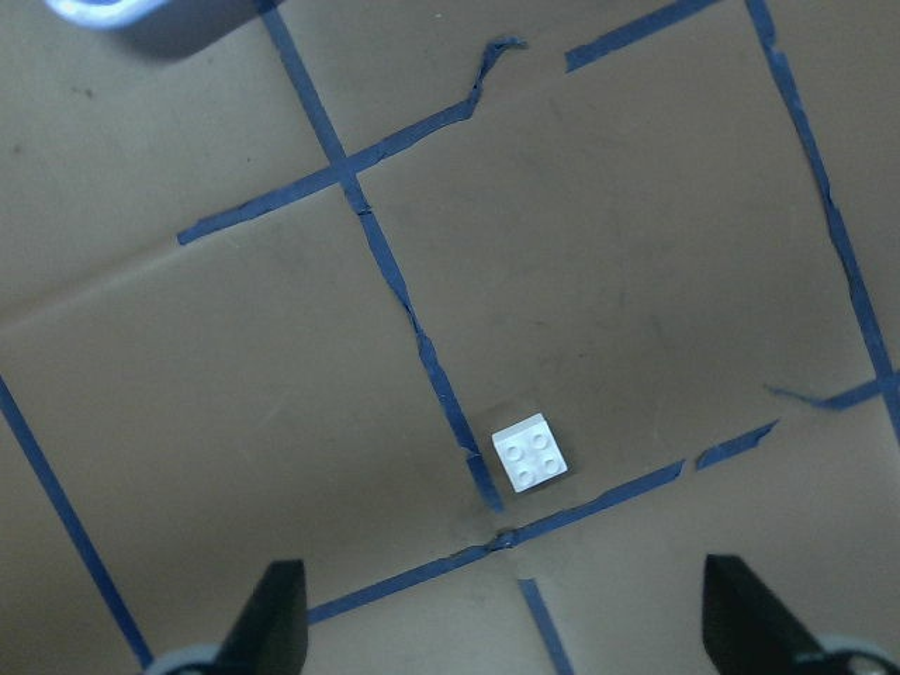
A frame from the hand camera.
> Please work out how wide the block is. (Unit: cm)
3.1 cm
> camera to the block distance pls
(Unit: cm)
36.3 cm
